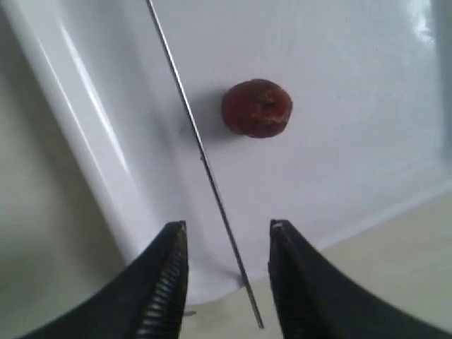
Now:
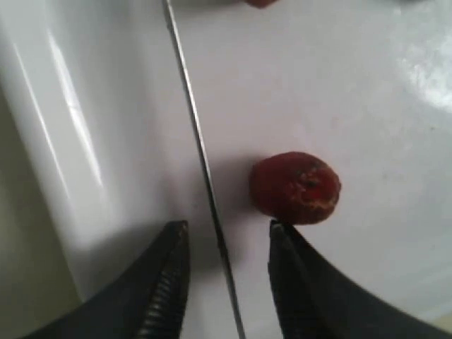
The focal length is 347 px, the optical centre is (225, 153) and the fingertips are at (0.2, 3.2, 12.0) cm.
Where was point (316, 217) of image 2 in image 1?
[272, 130]
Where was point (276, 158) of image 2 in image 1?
[240, 85]
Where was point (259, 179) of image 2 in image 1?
[228, 105]
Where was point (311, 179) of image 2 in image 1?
[267, 99]
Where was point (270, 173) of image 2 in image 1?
[236, 98]
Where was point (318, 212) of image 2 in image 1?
[274, 126]
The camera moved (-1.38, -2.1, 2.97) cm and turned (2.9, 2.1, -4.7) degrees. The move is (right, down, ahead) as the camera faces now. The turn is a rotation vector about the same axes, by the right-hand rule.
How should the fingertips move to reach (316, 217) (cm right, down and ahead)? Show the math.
Match in image 1: (272, 130)
Lens distortion: small
With the camera's turn undone = (272, 130) rotated by (-2.9, -2.1, 4.7) degrees = (260, 151)
Parallax in y = 151 − 217 = -66 px
Pixels from centre = 151 − 153 = -2 px
Depth = (focal length × move down − pixels from centre × move ahead) ÷ parallax = (347 × (-2.1) − (-2) × 2.97) ÷ (-66) = (-728.7 − (-5.94)) ÷ (-66) = -722.76 ÷ (-66) = 11.0 cm
Right of the camera = (x − centre x) × depth ÷ focal length = (316 − 225) × 11.0 ÷ 347 = 2.9 cm
Down from the camera = (y − centre y) × depth ÷ focal length = (217 − 153) × 11.0 ÷ 347 = 2.0 cm
Offset = (right, down, depth) − fingertips = (2.9, 2.0, 11.0) − (0.2, 3.2, 12.0) = (2.7, -1.2, -1.0) cm
Between the fingers? maybe
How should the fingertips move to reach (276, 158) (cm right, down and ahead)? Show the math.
Match in image 1: (240, 85)
Lens distortion: small
With the camera's turn undone = (240, 85) rotated by (-2.9, -2.1, 4.7) degrees = (232, 104)
Parallax in y = 104 − 158 = -54 px
Pixels from centre = 104 − 153 = -49 px
Depth = (focal length × move down − pixels from centre × move ahead) ÷ parallax = (347 × (-2.1) − (-49) × 2.97) ÷ (-54) = (-728.7 − (-145.53)) ÷ (-54) = -583.17 ÷ (-54) = 10.8 cm
Right of the camera = (x − centre x) × depth ÷ focal length = (276 − 225) × 10.8 ÷ 347 = 1.6 cm
Down from the camera = (y − centre y) × depth ÷ focal length = (158 − 153) × 10.8 ÷ 347 = 0.2 cm
Offset = (right, down, depth) − fingertips = (1.6, 0.2, 10.8) − (0.2, 3.2, 12.0) = (1.4, -3.0, -1.2) cm
Between the fingers? no
